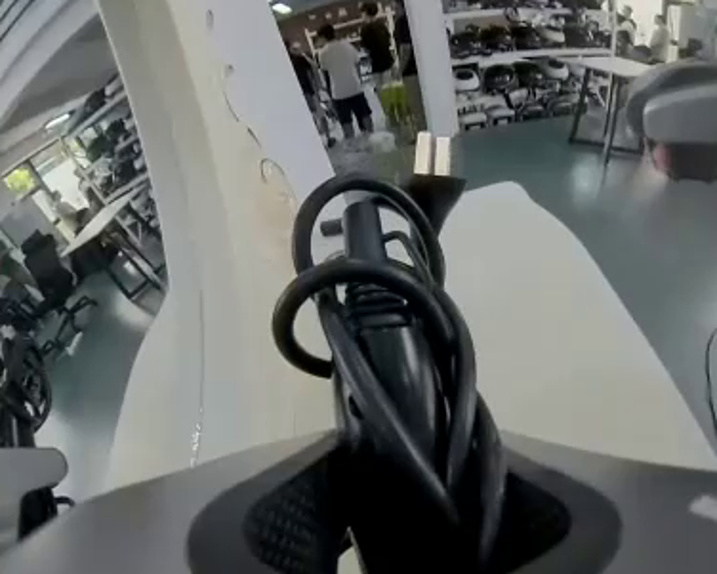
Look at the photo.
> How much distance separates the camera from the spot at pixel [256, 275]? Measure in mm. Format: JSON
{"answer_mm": 260}
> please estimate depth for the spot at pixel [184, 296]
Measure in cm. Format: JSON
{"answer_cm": 21.0}
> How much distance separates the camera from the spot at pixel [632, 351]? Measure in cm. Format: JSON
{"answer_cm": 26.8}
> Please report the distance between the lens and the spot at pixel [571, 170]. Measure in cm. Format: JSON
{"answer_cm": 199.3}
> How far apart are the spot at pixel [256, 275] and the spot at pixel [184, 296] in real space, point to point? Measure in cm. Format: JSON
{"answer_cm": 6.8}
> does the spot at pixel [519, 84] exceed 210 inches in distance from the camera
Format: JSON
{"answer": false}
